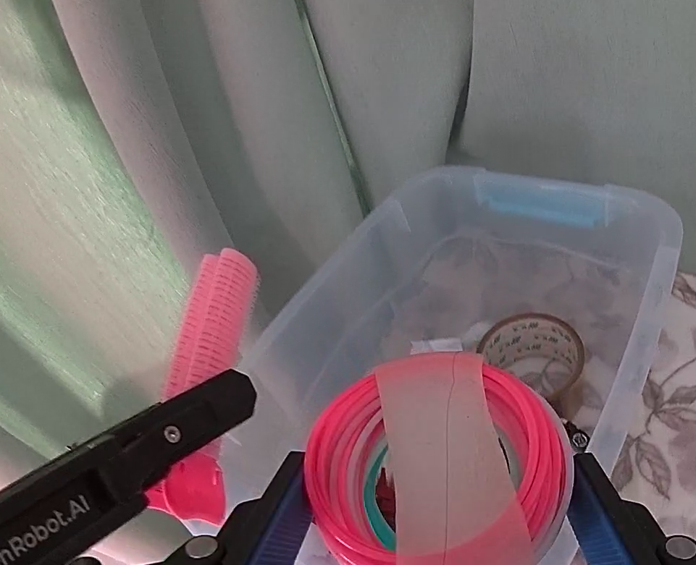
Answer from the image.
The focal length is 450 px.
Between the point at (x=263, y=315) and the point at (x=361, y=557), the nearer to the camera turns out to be the point at (x=361, y=557).
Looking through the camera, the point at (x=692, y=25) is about 179 mm away.
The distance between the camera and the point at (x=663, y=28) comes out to 193 mm.
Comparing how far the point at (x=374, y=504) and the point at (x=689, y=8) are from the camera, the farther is the point at (x=689, y=8).
